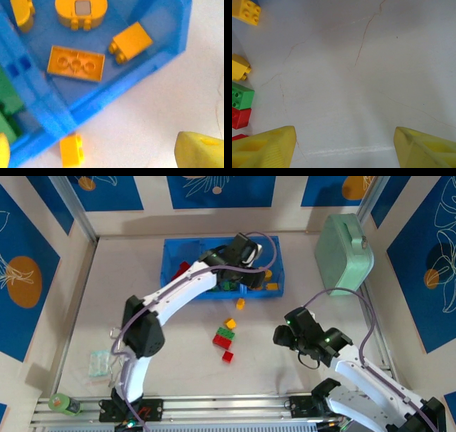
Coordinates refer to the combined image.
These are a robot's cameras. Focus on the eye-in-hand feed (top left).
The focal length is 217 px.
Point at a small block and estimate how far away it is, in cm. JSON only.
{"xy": [131, 41], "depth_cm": 25.4}
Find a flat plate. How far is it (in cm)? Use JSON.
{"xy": [76, 63], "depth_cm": 25.7}
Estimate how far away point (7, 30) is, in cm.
16.9
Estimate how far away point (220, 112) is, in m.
0.280
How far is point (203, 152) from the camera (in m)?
0.072
